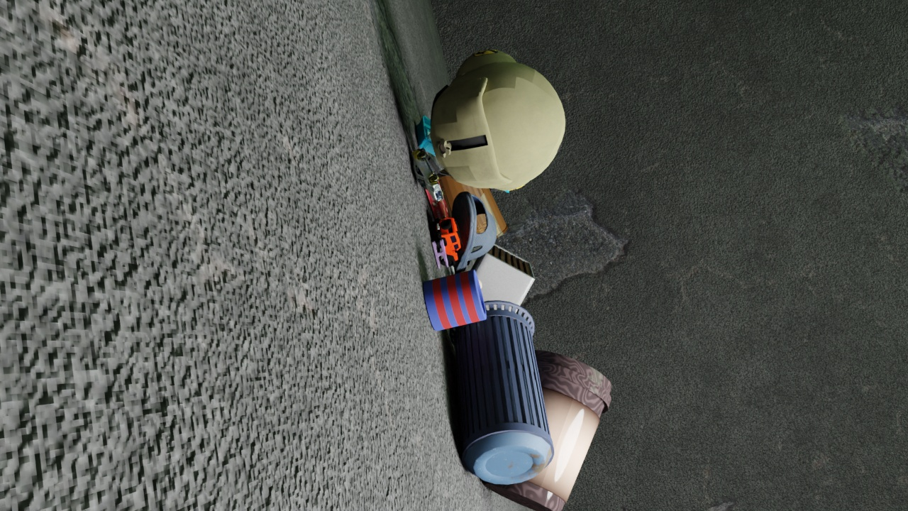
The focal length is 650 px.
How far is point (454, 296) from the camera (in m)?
0.93
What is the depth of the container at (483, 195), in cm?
145.2
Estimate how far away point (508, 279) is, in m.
1.36
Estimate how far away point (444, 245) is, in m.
1.16
